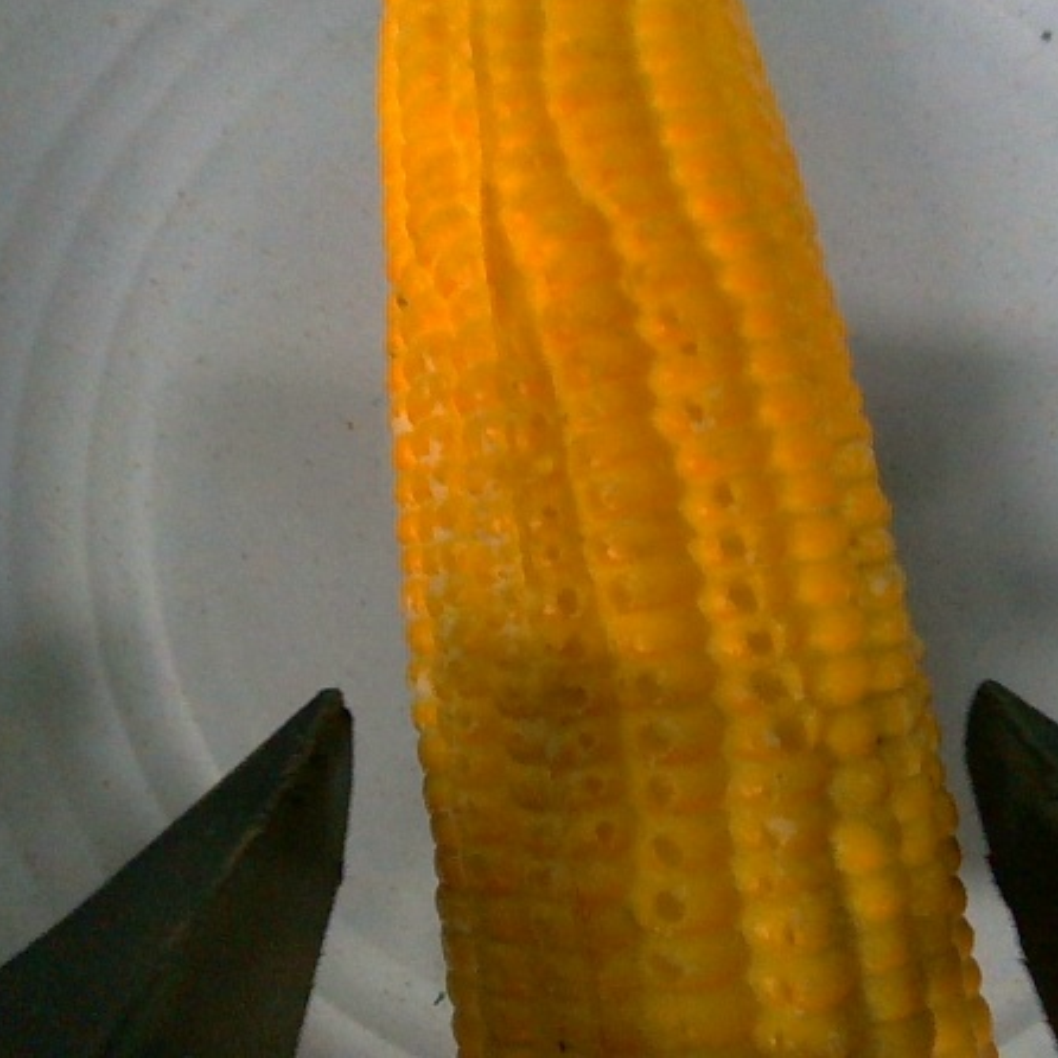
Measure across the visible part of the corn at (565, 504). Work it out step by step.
True span ≈ 4.7 cm
Endpoints: (398, 526), (873, 464)
Span in pixels = √((873 - 398)² + (526 - 464)²) = 479 px
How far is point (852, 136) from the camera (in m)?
0.134
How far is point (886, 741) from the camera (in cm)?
8.3
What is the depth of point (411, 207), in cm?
9.5
